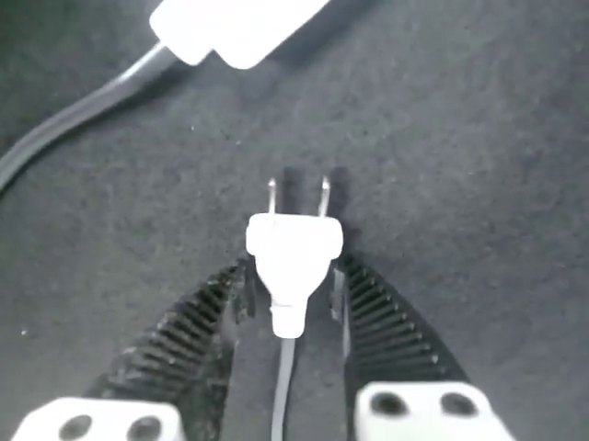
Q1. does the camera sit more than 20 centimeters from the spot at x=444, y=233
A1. No.

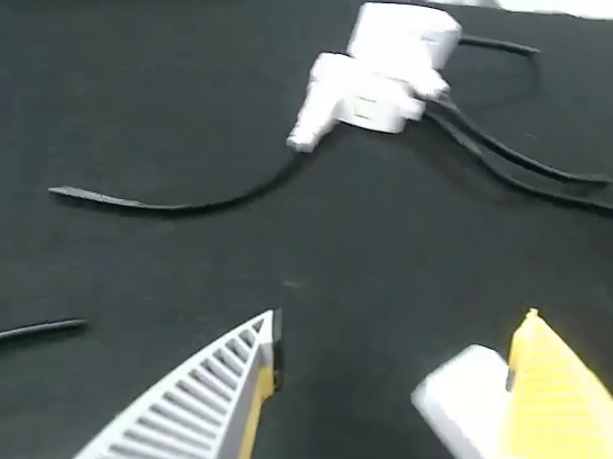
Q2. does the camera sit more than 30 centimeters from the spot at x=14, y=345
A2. No.

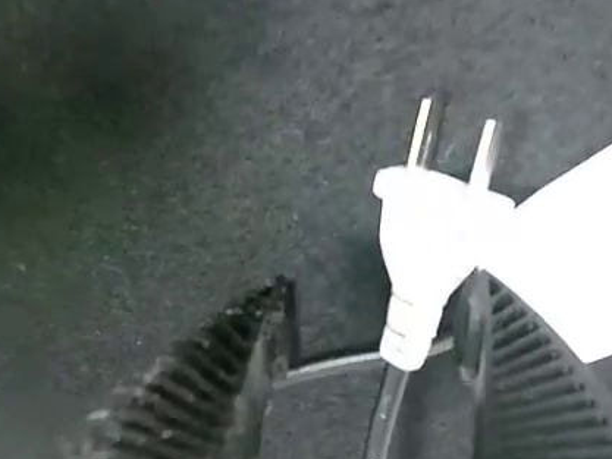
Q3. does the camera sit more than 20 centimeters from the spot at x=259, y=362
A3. No.

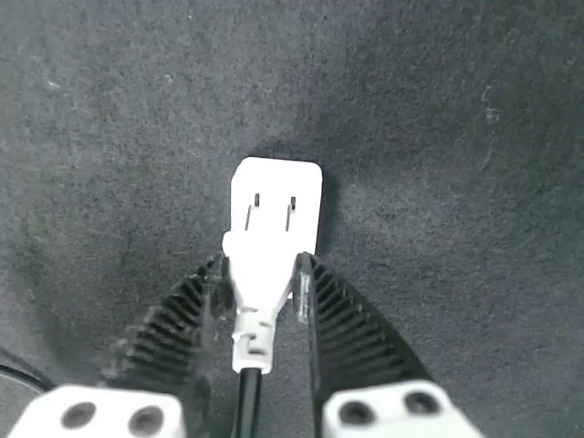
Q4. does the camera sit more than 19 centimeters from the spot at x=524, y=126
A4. No.

